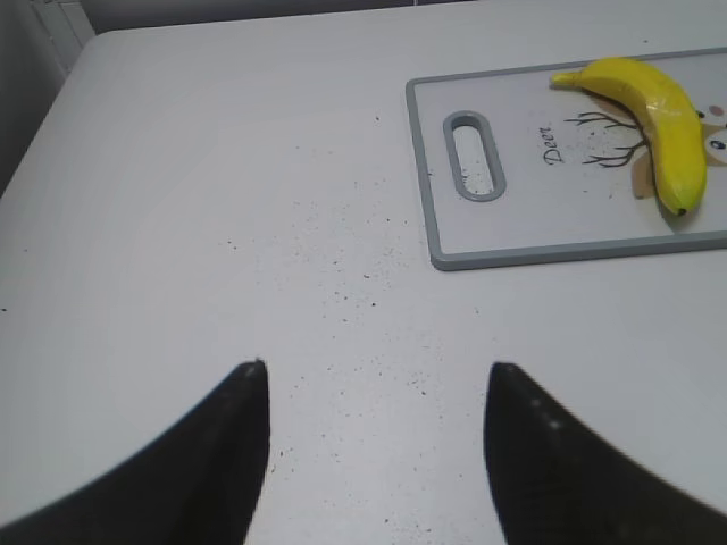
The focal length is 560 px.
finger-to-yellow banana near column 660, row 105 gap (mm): 425
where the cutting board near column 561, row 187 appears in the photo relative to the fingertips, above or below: above
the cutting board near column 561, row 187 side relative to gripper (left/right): right
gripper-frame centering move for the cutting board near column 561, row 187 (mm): right: 149, down: 32
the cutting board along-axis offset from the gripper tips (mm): 331
